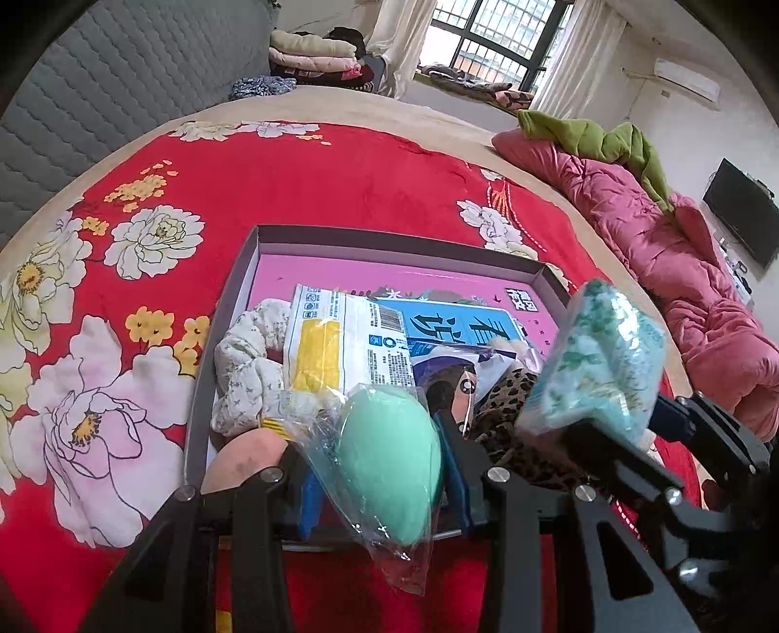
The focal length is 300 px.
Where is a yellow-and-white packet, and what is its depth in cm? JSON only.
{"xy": [341, 341], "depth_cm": 15.8}
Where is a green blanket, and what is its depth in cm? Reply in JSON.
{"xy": [599, 137], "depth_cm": 65.3}
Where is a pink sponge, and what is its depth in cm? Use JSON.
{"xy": [244, 463], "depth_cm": 8.7}
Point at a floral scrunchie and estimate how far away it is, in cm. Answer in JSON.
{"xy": [249, 370], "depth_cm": 12.0}
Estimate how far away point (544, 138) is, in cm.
72.6
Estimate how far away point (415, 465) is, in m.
0.09
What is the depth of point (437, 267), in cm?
27.7
